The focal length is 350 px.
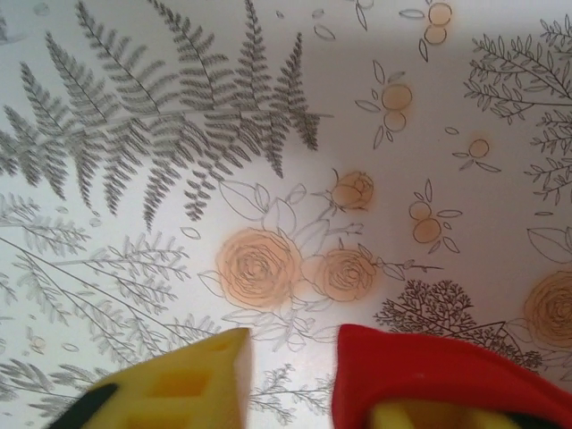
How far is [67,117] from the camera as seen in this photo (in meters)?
0.157

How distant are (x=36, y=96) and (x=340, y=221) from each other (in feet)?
0.492

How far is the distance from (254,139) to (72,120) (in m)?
0.084

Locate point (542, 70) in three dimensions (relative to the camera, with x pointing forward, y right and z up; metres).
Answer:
(0.145, 0.107, 0.061)

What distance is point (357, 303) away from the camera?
0.167m

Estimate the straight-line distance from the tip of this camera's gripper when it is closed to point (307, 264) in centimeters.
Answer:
7.2

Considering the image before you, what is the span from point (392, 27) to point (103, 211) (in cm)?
15.4

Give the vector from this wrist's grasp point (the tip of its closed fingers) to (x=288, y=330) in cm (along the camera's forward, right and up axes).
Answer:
(7.7, -0.2, -2.2)

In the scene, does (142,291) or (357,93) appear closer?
(357,93)

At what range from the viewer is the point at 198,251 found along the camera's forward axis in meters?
0.166

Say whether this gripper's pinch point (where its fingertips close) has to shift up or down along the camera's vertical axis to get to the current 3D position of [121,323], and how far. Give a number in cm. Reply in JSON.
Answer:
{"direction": "down", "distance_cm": 2.0}

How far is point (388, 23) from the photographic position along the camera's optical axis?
0.145m

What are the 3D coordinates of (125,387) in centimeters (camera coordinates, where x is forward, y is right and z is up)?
(6.3, -3.0, -3.1)

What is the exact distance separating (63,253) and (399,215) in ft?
0.533

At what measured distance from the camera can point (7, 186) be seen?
0.164 meters

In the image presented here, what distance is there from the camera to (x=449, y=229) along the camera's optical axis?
159 millimetres

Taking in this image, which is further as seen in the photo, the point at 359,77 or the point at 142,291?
the point at 142,291

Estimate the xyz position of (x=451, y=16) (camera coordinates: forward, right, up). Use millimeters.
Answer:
(143, 68, 83)

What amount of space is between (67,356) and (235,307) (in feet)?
0.306

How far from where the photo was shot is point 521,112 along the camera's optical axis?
0.488ft

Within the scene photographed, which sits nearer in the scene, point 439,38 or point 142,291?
point 439,38

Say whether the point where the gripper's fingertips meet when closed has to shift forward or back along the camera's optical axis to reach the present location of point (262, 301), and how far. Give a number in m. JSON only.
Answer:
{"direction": "forward", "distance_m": 0.075}

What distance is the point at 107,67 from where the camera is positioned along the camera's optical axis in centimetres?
15.3

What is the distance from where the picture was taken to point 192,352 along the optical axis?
0.077 metres

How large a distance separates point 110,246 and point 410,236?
14.3cm
